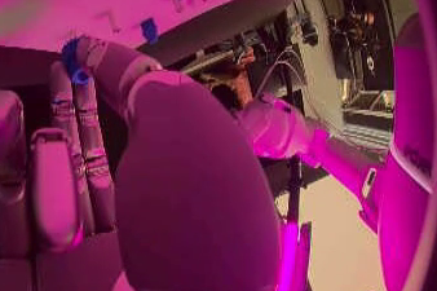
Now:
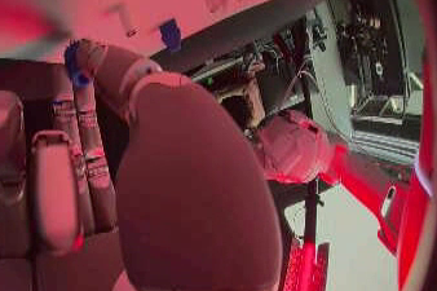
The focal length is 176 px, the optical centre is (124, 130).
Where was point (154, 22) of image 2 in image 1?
[136, 21]
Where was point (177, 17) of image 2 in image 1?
[154, 17]
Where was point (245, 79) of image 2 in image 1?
[235, 71]
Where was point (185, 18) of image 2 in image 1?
[160, 18]
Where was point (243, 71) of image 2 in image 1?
[233, 64]
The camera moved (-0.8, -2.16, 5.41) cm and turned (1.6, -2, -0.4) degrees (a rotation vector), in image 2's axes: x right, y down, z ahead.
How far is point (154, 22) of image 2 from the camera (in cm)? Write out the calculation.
In image 1: (136, 21)
Lens distortion: too large to triangulate
Depth: about 16.8 cm
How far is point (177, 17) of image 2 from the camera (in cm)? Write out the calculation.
In image 1: (154, 17)
Lens distortion: too large to triangulate
Depth: about 17.0 cm
